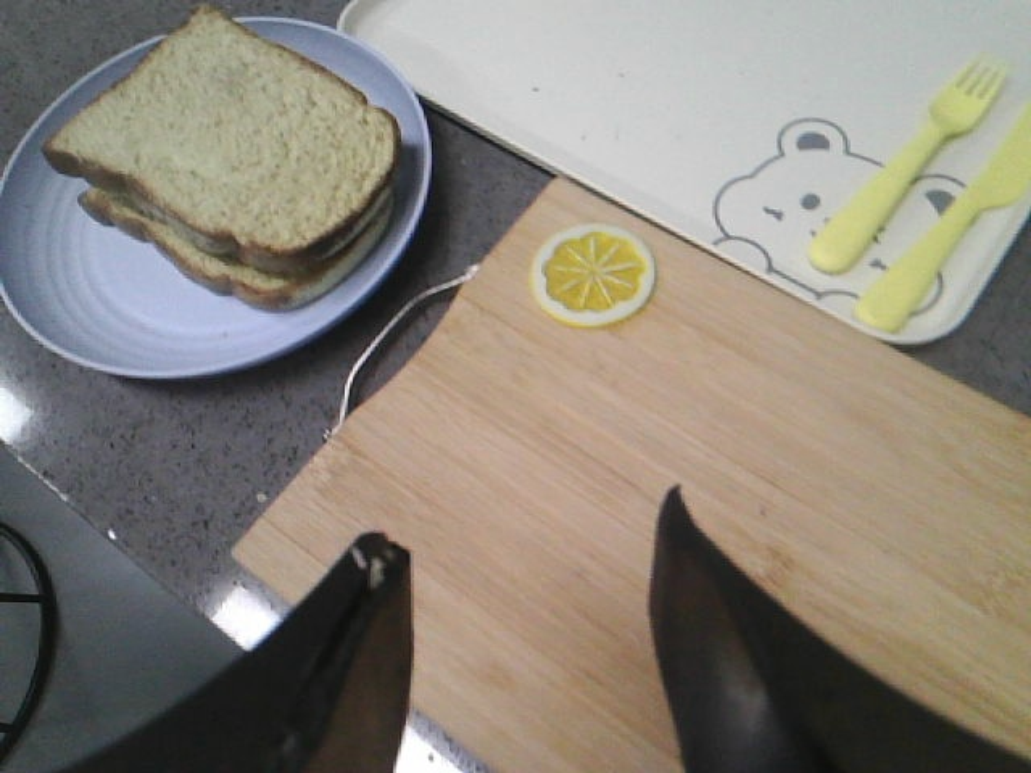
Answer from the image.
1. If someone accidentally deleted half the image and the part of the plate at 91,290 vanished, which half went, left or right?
Left.
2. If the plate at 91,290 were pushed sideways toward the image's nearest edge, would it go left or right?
Left.
